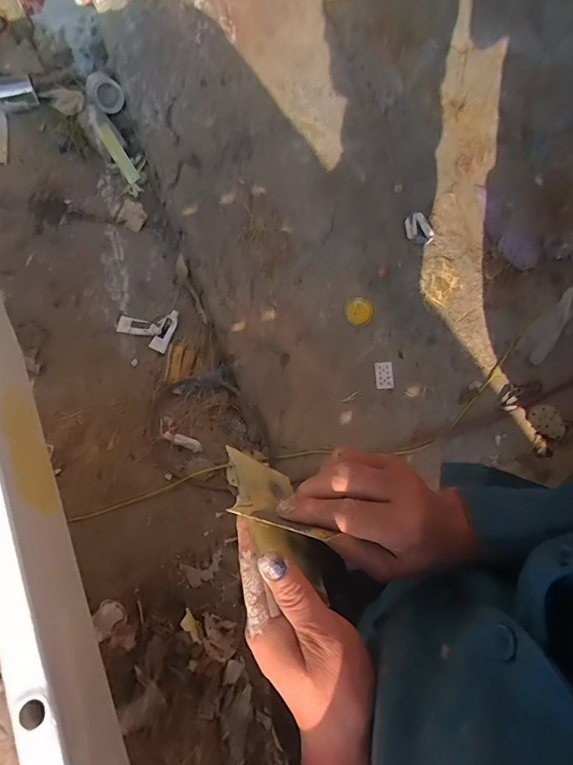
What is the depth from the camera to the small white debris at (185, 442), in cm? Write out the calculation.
Edges: (163, 433), (203, 449)
Physical size across the view ~ 13.9 cm
Apparent size = sqrt((203 - 163)**2 + (449 - 433)**2) = 43 px
Focal length ~ 440 px
Depth = focal length * physical size / apparent size = 440 * 13.9 / 43 = 142.2 cm
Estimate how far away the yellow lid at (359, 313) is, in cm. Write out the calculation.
Edges: (359, 296), (359, 327)
Physical size across the view ~ 10.0 cm
Apparent size = 327 - 296 = 31 px
Depth = focal length * physical size / apparent size = 440 * 10.0 / 31 = 141.9 cm
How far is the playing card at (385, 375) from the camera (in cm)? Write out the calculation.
Edges: (383, 361), (385, 390)
Physical size across the view ~ 9.3 cm
Apparent size = sqrt((385 - 383)**2 + (390 - 361)**2) = 29 px
Depth = focal length * physical size / apparent size = 440 * 9.3 / 29 = 141.1 cm
